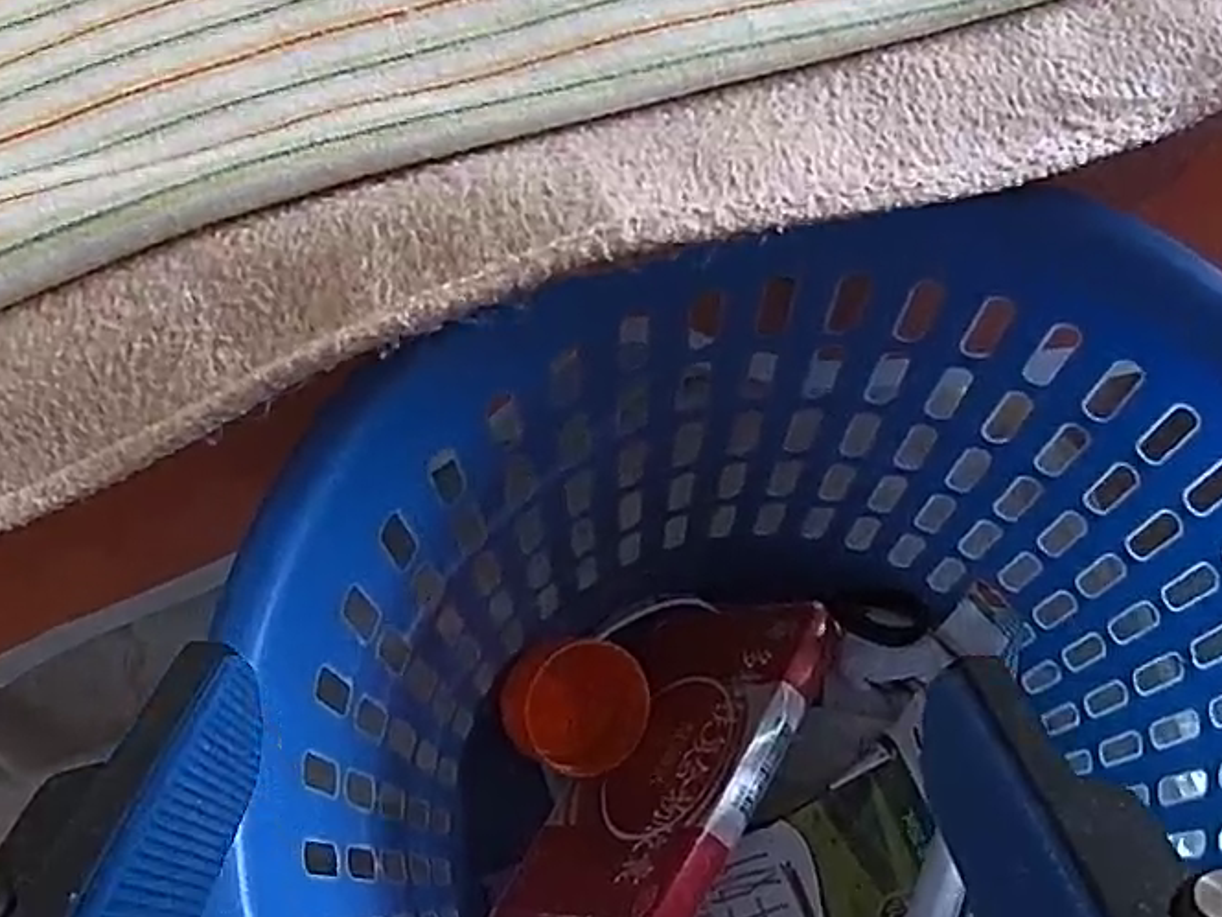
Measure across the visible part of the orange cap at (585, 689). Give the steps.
Physical size ≈ 4.7 cm
Edges: (538, 762), (614, 645)
Size in the image = √((614 − 538)² + (762 − 645)²) = 140 px
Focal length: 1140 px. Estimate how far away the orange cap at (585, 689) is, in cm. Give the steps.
Distance = focal length × physical size / size in the image = 1140 × 4.7 / 140 = 38.3 cm
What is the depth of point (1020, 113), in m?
0.171
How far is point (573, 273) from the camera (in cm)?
14.7
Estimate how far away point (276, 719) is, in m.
0.191
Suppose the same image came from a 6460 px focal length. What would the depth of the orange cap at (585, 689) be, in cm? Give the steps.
Distance = focal length × physical size / size in the image = 6460 × 4.7 / 140 = 216.9 cm
